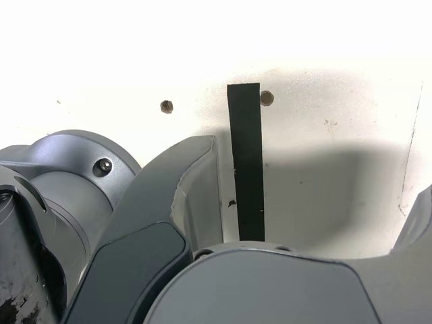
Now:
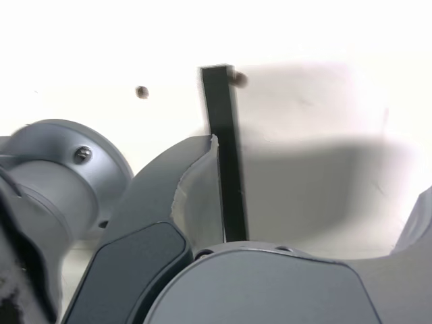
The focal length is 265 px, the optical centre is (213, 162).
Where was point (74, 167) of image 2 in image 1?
[94, 179]
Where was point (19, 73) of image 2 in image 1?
[45, 85]
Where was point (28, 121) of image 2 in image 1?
[49, 131]
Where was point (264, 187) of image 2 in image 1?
[284, 204]
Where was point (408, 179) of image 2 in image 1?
out of view
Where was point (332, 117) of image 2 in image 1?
[357, 136]
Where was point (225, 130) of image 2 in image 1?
[248, 146]
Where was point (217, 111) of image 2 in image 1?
[240, 127]
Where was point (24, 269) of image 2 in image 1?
[44, 285]
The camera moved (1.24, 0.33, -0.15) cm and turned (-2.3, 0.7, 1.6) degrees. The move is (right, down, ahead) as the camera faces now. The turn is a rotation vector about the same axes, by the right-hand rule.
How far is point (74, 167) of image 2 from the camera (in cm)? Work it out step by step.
In image 1: (94, 179)
Lens distortion: small
Without the rotation = (94, 179) rotated by (2.3, -0.7, -1.6) degrees = (91, 172)
Shift in x = 91 - 74 = 17 px
Pixels from centre = 91 - 213 = -122 px
Depth = (focal length · move right - pixels from centre · move ahead) / shift = (265 · 1.24 - (-122) · (-0.15)) / 17 = (328.6 - 18.3) / 17 = 310.3 / 17 = 18.3 cm
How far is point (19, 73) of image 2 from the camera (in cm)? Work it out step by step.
In image 1: (45, 85)
Lens distortion: small
Without the rotation = (45, 85) rotated by (2.3, -0.7, -1.6) degrees = (36, 78)
Shift in x = 36 - 19 = 17 px
Pixels from centre = 36 - 213 = -177 px
Depth = (focal length · move right - pixels from centre · move ahead) / shift = (265 · 1.24 - (-177) · (-0.15)) / 17 = (328.6 - 26.55) / 17 = 302.05 / 17 = 17.8 cm
